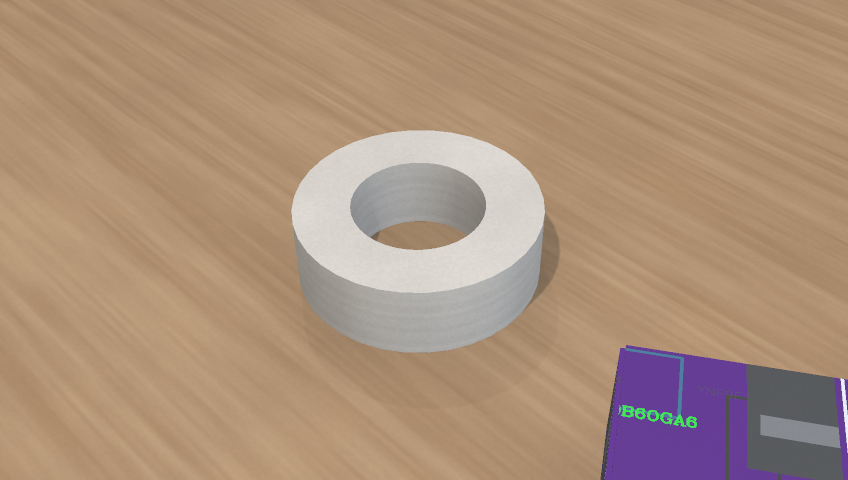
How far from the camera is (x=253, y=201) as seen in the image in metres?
0.27

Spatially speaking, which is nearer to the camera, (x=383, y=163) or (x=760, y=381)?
(x=760, y=381)

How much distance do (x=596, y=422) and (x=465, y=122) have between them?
0.368 ft

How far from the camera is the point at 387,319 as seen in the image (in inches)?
8.87

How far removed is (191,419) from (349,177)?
0.227 ft

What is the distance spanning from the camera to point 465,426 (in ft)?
0.71

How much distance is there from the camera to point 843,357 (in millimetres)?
229

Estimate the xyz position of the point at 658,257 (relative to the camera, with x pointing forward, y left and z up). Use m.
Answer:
(0.254, -0.058, -0.004)

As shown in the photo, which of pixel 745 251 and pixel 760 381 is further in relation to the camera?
pixel 745 251

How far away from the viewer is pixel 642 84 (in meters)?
0.31

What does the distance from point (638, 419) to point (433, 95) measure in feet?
0.49

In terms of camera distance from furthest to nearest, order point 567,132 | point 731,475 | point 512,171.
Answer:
point 567,132
point 512,171
point 731,475

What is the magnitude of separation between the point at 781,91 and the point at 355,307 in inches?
6.26

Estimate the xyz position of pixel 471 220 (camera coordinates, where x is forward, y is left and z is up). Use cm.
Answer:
(25.6, -1.2, 0.5)

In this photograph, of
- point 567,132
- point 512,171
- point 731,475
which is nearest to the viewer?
point 731,475

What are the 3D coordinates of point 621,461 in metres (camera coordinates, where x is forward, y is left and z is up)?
(0.177, -0.034, -0.038)

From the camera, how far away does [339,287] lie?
0.739ft

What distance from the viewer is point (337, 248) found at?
230 millimetres

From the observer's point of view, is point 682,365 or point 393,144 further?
point 393,144

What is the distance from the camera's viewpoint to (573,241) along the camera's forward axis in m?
0.26

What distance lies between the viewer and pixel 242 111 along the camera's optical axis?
0.996ft

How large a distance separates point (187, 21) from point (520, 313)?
0.561ft

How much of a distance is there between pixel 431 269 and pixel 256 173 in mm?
78
